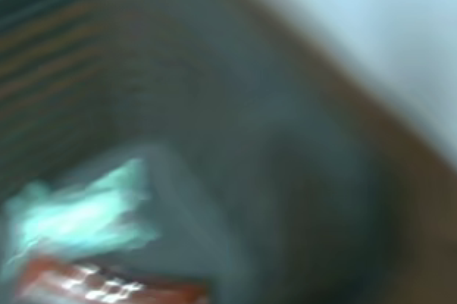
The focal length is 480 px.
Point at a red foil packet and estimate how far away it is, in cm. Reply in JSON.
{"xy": [81, 290], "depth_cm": 46.0}
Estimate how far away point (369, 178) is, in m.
0.300
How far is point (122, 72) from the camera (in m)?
0.423
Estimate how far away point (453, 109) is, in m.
0.560
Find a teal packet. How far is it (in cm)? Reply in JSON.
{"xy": [71, 223], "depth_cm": 47.0}
